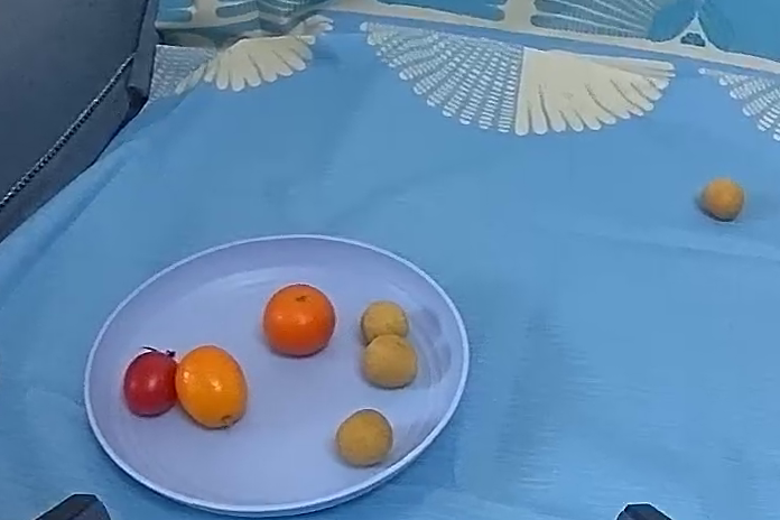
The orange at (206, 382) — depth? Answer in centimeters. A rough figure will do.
40cm
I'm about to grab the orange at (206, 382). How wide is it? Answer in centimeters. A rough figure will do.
4cm
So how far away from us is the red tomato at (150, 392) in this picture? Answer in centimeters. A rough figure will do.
41cm
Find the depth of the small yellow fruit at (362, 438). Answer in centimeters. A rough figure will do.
38cm
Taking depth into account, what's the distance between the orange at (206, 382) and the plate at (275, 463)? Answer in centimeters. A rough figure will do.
5cm
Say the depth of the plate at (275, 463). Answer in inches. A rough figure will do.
15in
